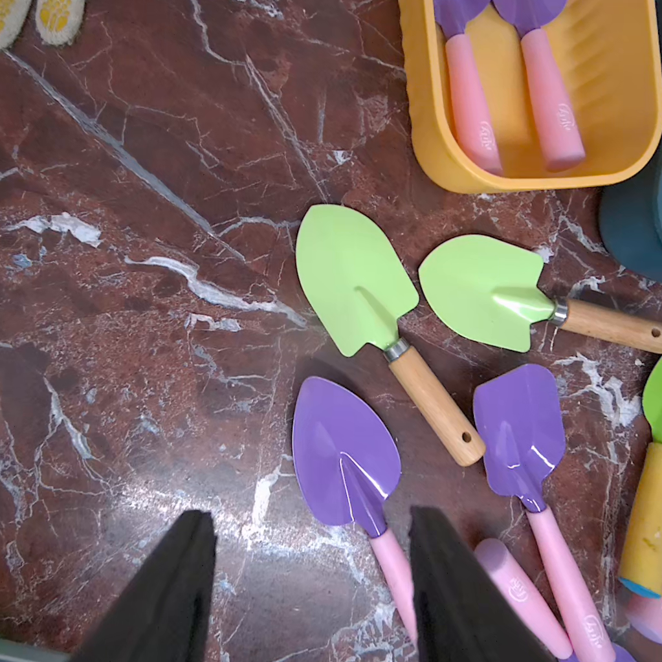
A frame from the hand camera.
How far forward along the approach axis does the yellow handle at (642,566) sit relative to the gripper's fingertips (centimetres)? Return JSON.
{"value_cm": 12.8}

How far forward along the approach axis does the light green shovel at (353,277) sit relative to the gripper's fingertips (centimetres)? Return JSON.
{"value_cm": 21.5}

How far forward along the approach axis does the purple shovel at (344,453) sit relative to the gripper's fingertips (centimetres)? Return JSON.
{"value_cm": 15.5}

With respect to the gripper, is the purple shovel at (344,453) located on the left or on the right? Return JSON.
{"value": "right"}

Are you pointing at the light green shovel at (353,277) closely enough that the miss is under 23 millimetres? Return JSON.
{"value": false}

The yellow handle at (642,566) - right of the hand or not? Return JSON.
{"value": true}

